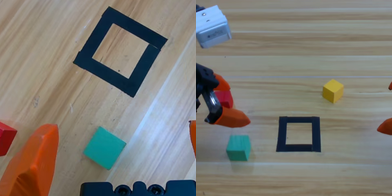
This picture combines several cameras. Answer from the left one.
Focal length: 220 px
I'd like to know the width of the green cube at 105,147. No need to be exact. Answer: 40 millimetres
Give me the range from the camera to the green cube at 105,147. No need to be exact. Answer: 274 millimetres
